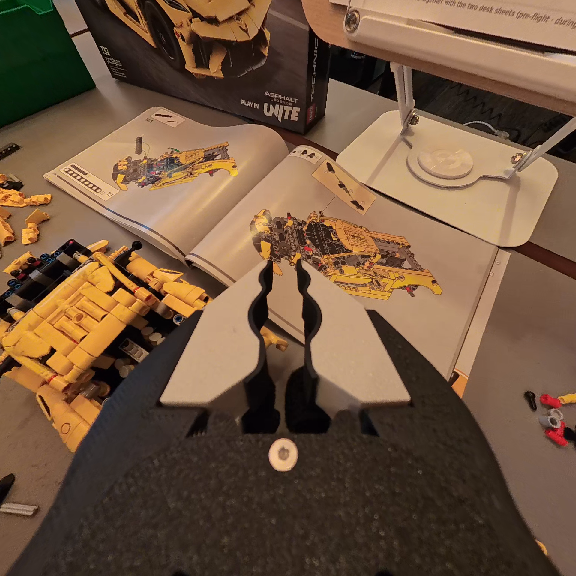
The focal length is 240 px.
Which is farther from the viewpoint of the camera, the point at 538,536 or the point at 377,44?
the point at 377,44

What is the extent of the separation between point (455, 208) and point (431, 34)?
0.163 m

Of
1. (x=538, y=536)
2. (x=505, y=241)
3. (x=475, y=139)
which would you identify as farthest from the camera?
(x=475, y=139)

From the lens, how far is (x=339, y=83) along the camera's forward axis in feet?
1.325

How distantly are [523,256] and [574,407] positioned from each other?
136 millimetres

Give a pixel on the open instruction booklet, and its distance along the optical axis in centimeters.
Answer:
[218, 199], 25.3 centimeters

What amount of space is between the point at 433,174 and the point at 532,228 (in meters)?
0.114

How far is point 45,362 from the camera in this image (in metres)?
0.146

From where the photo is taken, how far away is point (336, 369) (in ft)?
0.236

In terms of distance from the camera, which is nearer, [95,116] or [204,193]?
[204,193]

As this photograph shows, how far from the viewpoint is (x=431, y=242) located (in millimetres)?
249

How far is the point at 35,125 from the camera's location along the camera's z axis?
375mm

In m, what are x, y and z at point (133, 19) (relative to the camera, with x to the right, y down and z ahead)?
(-0.211, -0.365, 0.328)

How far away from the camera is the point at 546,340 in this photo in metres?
0.200

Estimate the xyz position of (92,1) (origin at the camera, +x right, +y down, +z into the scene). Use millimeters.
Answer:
(-272, -400, 337)

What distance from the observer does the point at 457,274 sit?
230 millimetres

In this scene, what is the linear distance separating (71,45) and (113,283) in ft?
1.563

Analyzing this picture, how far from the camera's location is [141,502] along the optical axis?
4.3 cm
